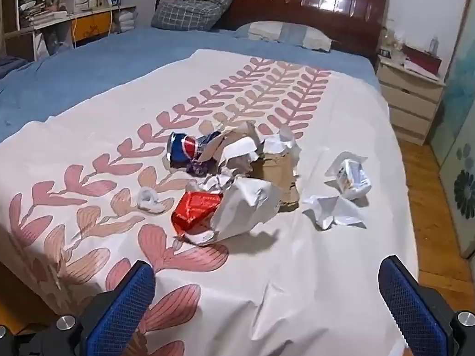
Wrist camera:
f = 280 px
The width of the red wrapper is 36 millimeters.
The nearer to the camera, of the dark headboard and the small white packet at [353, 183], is the small white packet.
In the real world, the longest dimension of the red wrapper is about 56 millimeters.
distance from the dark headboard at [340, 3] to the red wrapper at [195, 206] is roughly 1982 millimeters
